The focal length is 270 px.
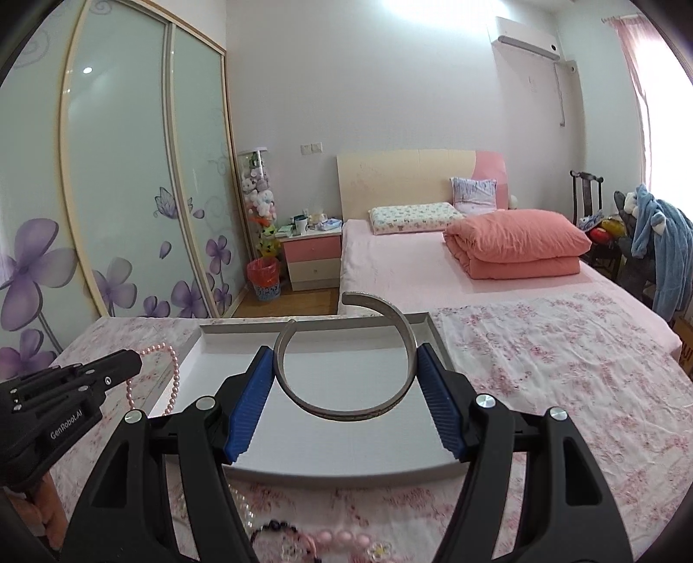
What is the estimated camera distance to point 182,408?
0.803 ft

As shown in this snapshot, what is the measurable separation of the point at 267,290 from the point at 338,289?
0.56 meters

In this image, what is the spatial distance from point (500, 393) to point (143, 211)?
1.52 metres

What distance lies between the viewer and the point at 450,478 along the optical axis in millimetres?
161

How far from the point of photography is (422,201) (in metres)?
2.09

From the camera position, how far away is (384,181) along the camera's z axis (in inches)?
80.59

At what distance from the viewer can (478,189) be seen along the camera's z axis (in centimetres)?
190.9

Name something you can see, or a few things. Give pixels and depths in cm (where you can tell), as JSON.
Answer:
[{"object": "dark bead bracelet", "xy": [277, 527]}, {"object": "strand", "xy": [176, 377]}, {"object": "bed", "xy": [433, 269], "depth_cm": 124.3}, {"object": "silver open bangle", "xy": [347, 409]}]

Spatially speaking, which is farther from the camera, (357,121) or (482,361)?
(357,121)

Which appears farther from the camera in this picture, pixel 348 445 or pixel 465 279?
pixel 465 279

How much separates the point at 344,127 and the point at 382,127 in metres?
0.32

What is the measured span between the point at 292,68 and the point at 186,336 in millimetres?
2324

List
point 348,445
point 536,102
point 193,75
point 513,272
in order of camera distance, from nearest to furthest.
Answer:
point 348,445 → point 513,272 → point 193,75 → point 536,102

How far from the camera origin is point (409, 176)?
2.02 metres

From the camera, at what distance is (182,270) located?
4.522ft

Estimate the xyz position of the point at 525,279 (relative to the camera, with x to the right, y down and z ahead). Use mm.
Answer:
(836, -7, 1045)

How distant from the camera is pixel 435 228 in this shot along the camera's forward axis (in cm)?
172.9

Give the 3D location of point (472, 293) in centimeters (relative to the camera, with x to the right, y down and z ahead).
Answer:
(52.0, 5.1, 101.4)
